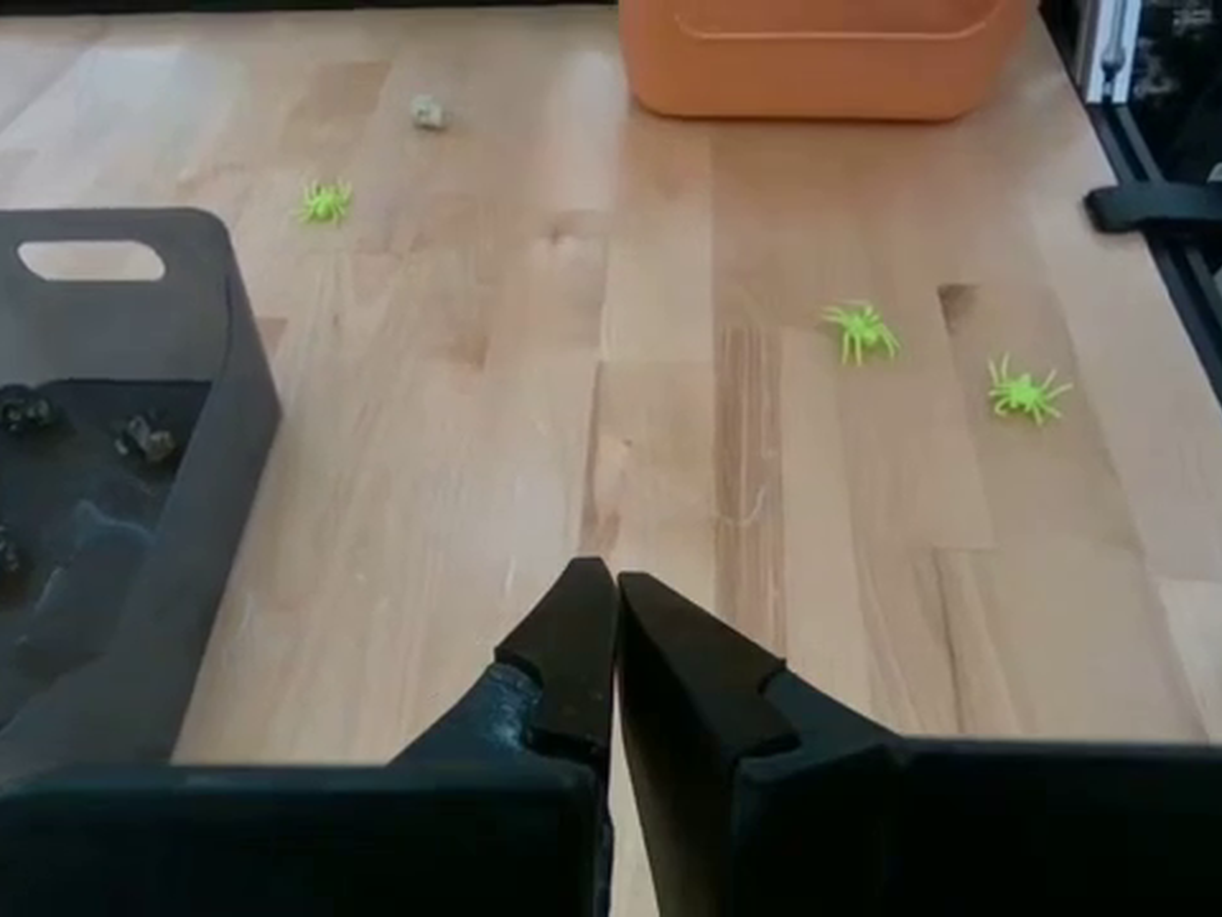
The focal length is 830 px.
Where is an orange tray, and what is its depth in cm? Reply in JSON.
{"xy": [729, 59], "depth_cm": 40.2}
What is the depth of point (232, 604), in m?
0.287
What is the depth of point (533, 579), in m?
0.284
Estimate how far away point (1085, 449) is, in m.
0.297
